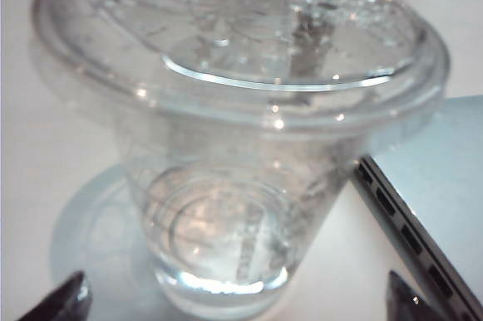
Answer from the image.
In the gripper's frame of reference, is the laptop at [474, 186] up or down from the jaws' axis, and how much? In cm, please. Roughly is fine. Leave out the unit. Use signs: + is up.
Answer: -4
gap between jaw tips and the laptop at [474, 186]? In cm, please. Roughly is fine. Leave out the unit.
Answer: 15
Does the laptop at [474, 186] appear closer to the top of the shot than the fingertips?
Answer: yes
